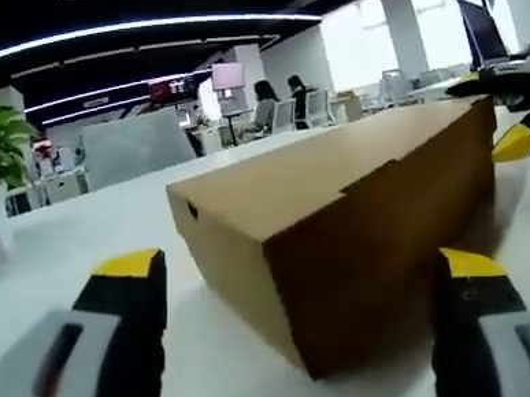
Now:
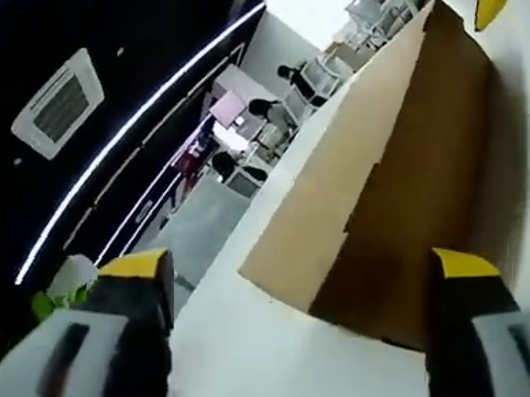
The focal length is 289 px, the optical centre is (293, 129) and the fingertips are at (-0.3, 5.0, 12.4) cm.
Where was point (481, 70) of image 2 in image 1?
[485, 177]
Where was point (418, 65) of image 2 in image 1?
[450, 126]
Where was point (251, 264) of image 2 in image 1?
[189, 185]
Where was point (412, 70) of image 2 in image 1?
[444, 126]
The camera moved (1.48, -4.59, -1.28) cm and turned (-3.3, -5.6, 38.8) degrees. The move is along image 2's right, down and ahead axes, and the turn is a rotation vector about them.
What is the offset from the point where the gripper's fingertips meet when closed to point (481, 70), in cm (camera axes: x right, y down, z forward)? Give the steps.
Match in image 1: (485, 177)
Lens distortion: too large to triangulate
Depth ≈ 23.8 cm
Right of the camera ≈ 18.6 cm
Down from the camera ≈ -5.9 cm
Offset = (right, down, depth) - fingertips = (18.6, -5.9, 23.8) - (-0.3, 5.0, 12.4) = (18.9, -10.9, 11.4) cm
Would closing now pinch that exact spot? no
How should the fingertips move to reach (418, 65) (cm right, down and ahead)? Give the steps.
Match in image 1: (450, 126)
Lens distortion: too large to triangulate
Depth ≈ 18.7 cm
Right of the camera ≈ 8.8 cm
Down from the camera ≈ -4.6 cm
Offset = (right, down, depth) - fingertips = (8.8, -4.6, 18.7) - (-0.3, 5.0, 12.4) = (9.1, -9.6, 6.3) cm
Would closing now pinch that exact spot? no
